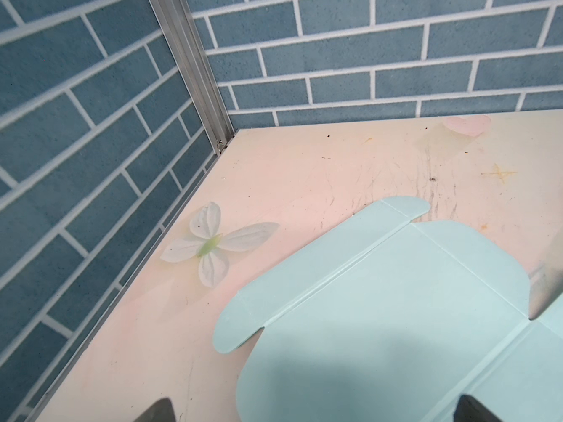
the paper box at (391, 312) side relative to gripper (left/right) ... right
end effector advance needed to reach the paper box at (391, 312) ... 4.0 inches
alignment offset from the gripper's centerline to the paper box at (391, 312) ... 2.3 inches right, 1.8 inches down
